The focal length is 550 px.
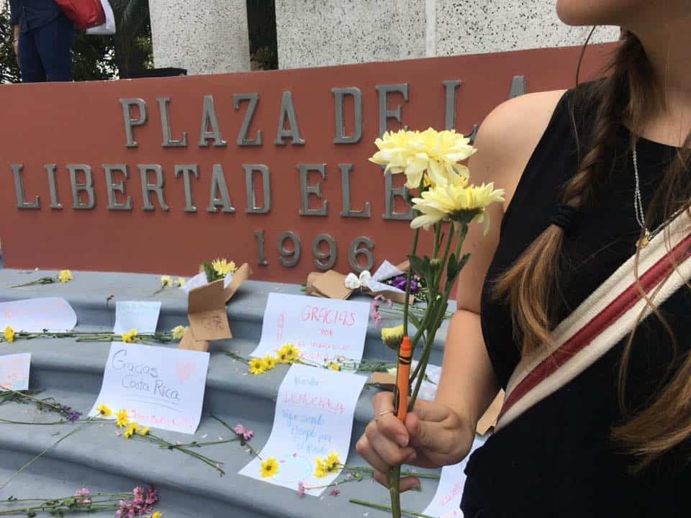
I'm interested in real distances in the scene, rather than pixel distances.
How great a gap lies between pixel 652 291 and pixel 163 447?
1.62m

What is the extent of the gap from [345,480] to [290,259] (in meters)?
0.96

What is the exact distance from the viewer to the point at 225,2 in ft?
11.2

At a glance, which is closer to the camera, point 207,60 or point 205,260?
point 205,260

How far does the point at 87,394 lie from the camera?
2076 millimetres

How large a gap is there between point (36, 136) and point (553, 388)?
267 cm

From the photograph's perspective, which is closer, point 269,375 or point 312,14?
point 269,375

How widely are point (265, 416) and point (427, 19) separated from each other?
1.64 metres

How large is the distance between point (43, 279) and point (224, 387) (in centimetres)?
125

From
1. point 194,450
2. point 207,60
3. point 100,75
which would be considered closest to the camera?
point 194,450

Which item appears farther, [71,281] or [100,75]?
[100,75]

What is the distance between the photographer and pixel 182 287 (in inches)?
88.1

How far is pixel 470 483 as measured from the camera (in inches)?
25.4

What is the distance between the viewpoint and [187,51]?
344cm

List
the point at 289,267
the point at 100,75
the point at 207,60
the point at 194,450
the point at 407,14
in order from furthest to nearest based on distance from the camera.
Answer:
1. the point at 100,75
2. the point at 207,60
3. the point at 407,14
4. the point at 289,267
5. the point at 194,450

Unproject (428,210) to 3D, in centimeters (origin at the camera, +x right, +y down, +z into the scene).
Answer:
(7, -4, 44)

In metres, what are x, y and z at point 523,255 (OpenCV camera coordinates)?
(0.19, 0.00, 0.58)

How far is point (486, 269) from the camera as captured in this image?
0.76 meters

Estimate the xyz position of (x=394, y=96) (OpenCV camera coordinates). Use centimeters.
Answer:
(17, -57, 192)

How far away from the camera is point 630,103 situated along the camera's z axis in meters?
0.60

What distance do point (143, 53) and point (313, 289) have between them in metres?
11.6

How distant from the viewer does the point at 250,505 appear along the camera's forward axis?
1.50m

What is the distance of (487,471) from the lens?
615 millimetres
